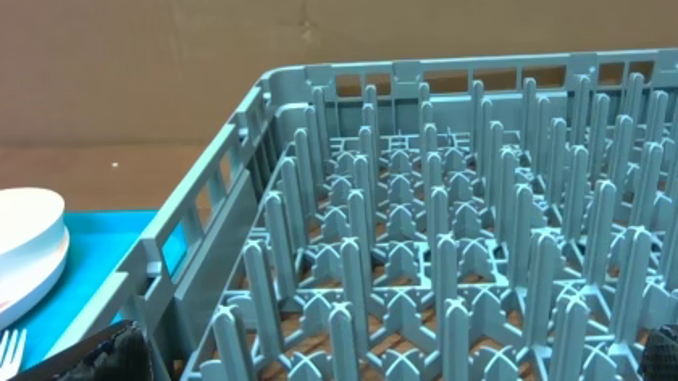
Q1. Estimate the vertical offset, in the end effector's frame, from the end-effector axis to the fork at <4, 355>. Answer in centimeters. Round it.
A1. It's 18 cm down in the gripper's frame.

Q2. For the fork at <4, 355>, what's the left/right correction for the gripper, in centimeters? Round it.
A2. Probably 25 cm to the left.

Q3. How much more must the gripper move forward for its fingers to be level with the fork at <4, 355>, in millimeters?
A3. 174 mm in the pointing direction.

